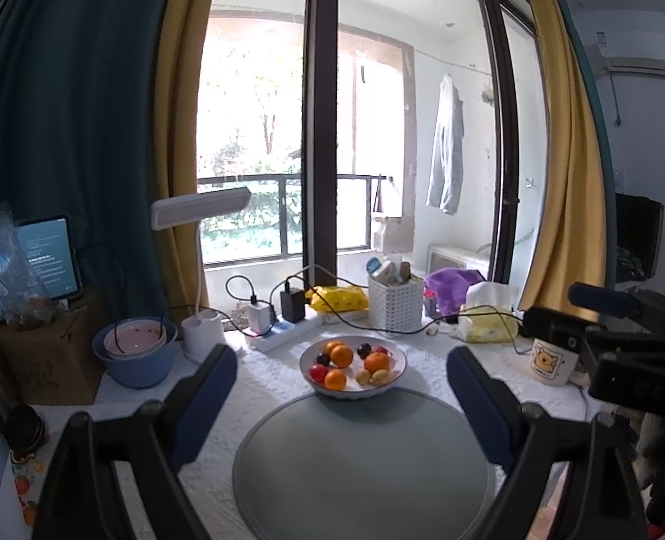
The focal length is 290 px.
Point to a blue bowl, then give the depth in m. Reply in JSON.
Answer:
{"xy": [136, 368], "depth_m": 0.357}

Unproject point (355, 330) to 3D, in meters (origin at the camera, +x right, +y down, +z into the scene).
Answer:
(0.049, 0.132, 0.625)

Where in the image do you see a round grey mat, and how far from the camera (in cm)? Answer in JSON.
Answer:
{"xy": [360, 476], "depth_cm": 26.9}

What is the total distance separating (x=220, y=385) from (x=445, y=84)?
200.5 cm

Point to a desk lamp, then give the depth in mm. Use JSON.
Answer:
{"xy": [201, 330], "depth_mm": 496}

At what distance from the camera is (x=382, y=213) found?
8.091 feet

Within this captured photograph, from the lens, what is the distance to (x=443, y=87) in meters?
1.527

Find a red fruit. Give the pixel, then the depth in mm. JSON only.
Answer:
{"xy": [318, 371], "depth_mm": 438}

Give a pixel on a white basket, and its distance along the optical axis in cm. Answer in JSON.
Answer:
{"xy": [396, 304], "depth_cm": 56.9}

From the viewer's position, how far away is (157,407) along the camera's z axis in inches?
2.87

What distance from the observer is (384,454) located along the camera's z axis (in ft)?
0.985

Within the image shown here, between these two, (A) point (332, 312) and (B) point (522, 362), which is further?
(A) point (332, 312)

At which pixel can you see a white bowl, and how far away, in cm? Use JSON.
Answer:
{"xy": [391, 376], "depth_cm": 42.3}

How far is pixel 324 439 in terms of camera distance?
13.00 inches

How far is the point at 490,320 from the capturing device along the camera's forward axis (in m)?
0.531

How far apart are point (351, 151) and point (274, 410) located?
208.8 cm

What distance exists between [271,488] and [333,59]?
2.765 ft

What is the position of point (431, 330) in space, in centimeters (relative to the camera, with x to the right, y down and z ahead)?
(21.7, 13.3, 59.9)

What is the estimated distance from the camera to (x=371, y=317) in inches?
25.19

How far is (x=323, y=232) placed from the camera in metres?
0.701

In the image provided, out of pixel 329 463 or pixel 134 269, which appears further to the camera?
pixel 134 269

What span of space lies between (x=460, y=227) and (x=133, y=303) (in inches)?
96.40

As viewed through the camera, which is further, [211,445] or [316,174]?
[316,174]
